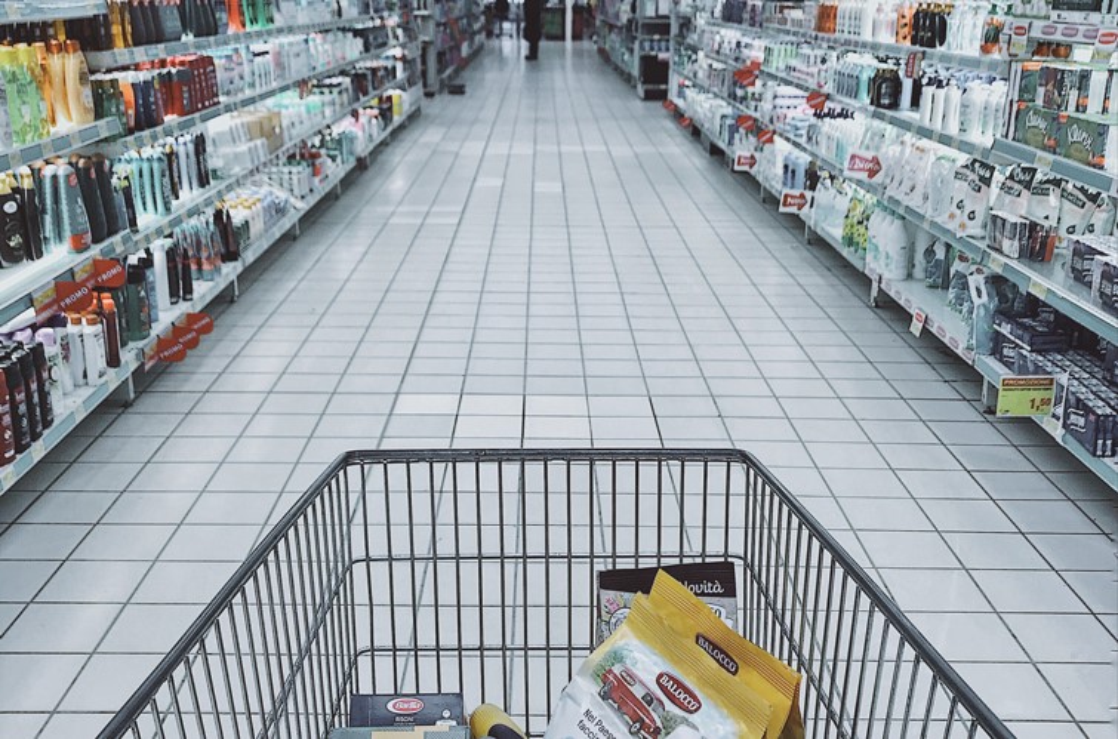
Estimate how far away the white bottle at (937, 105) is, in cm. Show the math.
Endpoints: (940, 85), (934, 128)
True size ≈ 21.5 cm
Size in the image = √((940 - 934)² + (128 - 85)²) = 43 px
Focal length ≈ 1070 px
Depth = focal length × true size / size in the image = 1070 × 21.5 / 43 = 535.0 cm
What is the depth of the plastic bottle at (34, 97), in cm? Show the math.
Endpoints: (29, 44), (42, 138)
True size ≈ 36.1 cm
Size in the image = √((42 - 29)² + (138 - 44)²) = 95 px
Depth = focal length × true size / size in the image = 1070 × 36.1 / 95 = 406.6 cm
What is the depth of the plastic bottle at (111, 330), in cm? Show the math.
Endpoints: (107, 293), (115, 368)
True size ≈ 31.1 cm
Size in the image = √((115 - 107)² + (368 - 293)²) = 75 px
Depth = focal length × true size / size in the image = 1070 × 31.1 / 75 = 443.7 cm
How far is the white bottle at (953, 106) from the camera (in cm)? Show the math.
Endpoints: (954, 83), (950, 134)
True size ≈ 25.3 cm
Size in the image = √((954 - 950)² + (134 - 83)²) = 51 px
Depth = focal length × true size / size in the image = 1070 × 25.3 / 51 = 530.8 cm
